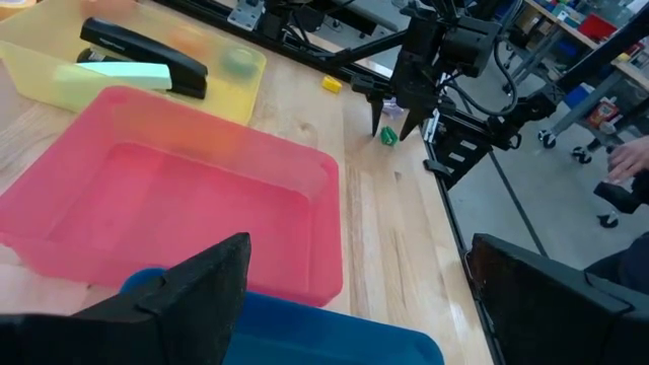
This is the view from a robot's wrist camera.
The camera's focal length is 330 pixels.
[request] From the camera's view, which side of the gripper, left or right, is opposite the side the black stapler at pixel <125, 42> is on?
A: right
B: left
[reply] A
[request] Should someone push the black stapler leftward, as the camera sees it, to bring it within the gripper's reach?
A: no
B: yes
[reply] A
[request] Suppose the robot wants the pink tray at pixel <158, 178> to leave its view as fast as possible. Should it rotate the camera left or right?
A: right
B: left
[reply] A
